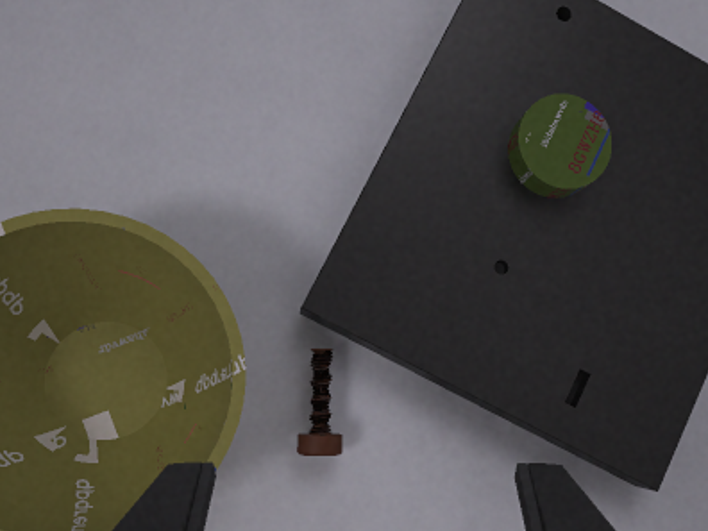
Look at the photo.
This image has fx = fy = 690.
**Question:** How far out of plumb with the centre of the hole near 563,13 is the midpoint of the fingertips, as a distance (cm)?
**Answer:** ~17.2 centimeters.

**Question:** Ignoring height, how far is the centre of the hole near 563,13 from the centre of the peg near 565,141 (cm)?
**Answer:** ~5.2 centimeters.

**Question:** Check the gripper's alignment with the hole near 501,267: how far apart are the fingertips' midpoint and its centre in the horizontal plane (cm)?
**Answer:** ~8.2 centimeters.

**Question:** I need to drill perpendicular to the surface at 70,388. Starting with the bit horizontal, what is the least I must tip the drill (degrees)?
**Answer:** ~90 degrees.

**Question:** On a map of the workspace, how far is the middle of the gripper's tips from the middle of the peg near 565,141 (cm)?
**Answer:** ~12.6 centimeters.

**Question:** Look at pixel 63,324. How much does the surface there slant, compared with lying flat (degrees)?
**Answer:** ~48 degrees.

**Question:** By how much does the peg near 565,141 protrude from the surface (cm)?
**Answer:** ~1.1 centimeters.

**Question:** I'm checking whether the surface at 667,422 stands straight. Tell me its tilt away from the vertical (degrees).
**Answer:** ~90 degrees.

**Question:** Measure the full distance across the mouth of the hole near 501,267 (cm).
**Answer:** ~0.5 centimeters.

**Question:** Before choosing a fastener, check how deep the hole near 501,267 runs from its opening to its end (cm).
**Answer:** ~0.4 centimeters.

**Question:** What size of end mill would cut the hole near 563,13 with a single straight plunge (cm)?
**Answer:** ~0.6 centimeters.

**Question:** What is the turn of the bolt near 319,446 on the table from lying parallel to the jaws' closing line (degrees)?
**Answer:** ~90 degrees.

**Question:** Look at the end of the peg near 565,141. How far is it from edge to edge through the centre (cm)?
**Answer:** ~3.3 centimeters.

